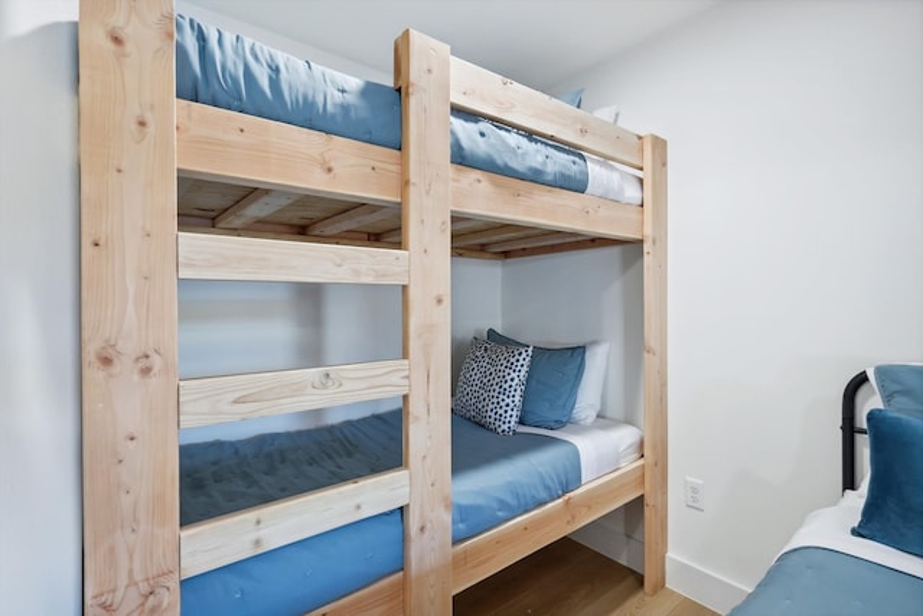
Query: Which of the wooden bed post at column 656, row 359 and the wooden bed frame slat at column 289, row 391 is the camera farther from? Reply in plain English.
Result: The farther one is the wooden bed post.
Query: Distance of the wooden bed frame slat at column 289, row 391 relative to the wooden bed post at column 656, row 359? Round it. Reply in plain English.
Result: Roughly 1.5m.
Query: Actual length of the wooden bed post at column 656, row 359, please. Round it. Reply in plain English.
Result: 1.8m end to end.
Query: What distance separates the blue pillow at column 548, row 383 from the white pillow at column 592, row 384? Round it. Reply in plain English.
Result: roughly 0.2m
